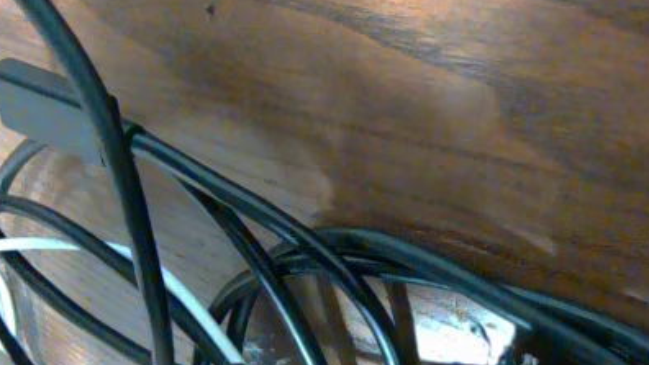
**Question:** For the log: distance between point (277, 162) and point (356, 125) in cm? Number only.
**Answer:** 2.2

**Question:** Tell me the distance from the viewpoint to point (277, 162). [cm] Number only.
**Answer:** 11.6

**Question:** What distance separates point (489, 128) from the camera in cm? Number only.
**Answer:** 8.8

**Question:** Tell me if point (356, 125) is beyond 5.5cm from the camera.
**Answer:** yes

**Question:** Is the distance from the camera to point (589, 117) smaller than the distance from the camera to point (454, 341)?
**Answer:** yes

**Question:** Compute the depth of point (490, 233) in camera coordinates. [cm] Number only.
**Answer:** 9.1

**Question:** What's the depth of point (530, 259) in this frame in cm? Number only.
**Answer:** 8.8

